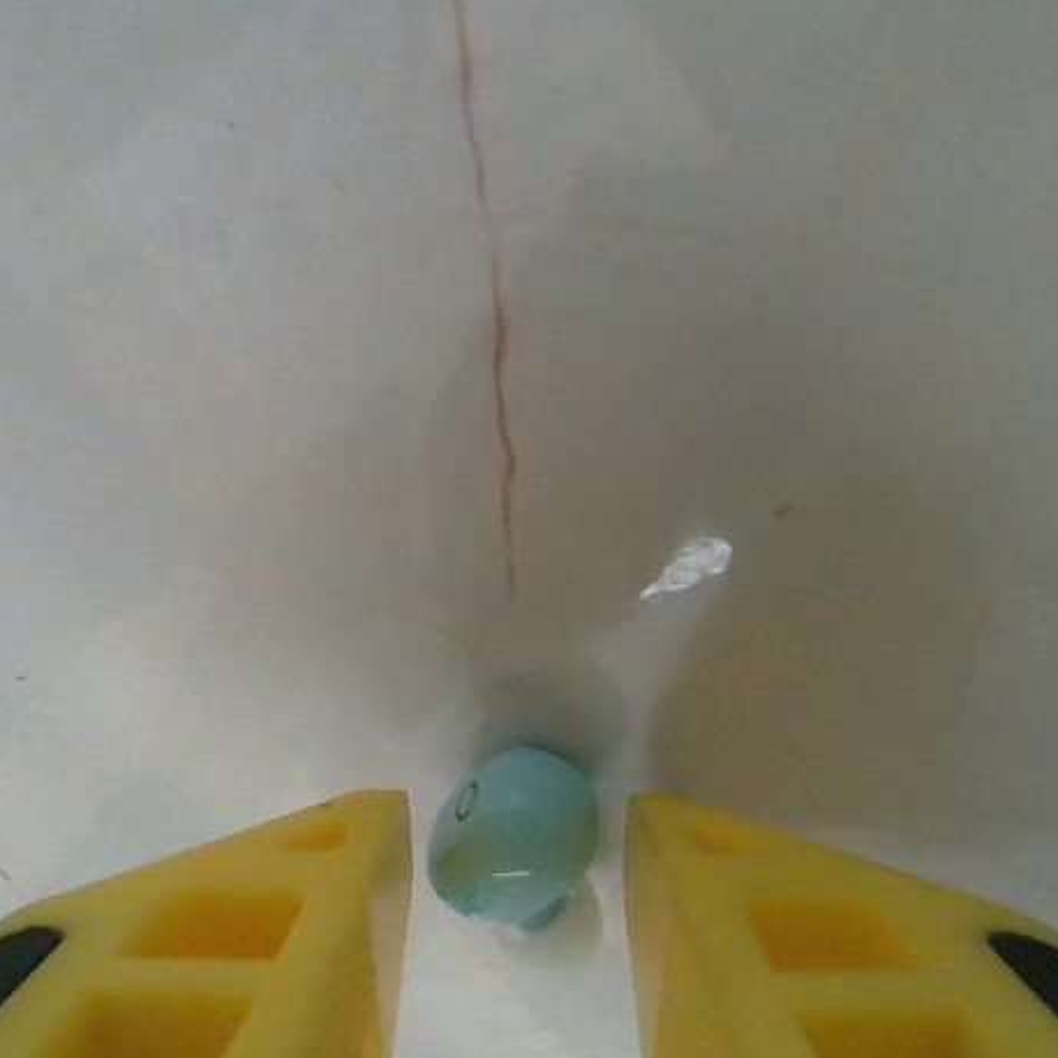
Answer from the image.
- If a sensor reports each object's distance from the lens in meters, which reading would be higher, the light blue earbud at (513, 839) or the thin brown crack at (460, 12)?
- The light blue earbud
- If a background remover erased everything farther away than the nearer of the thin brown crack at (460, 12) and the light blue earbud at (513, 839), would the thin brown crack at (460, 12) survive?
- Yes
